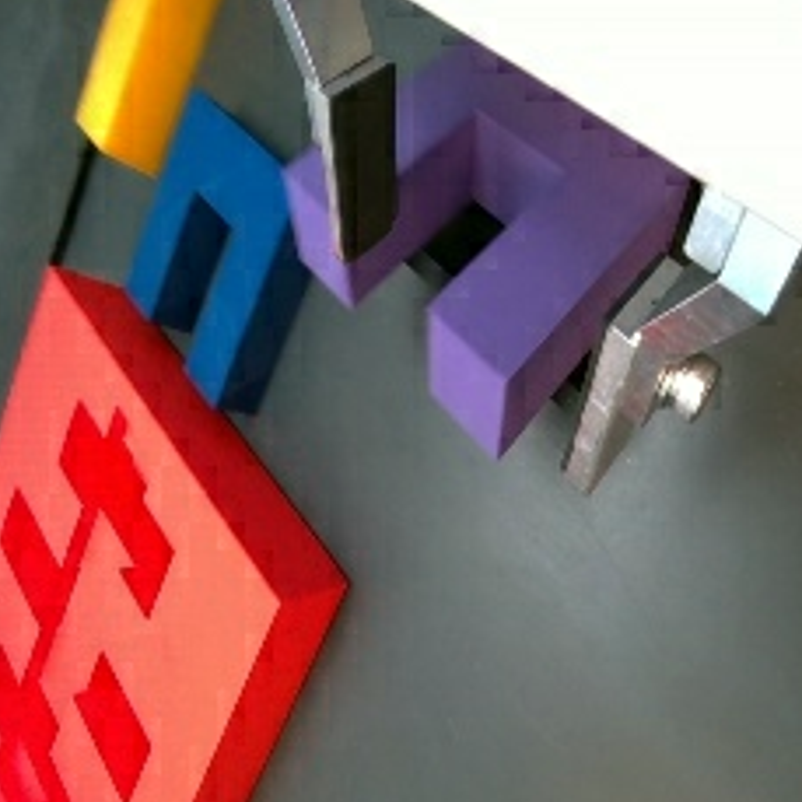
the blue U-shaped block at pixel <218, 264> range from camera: 0.339 metres
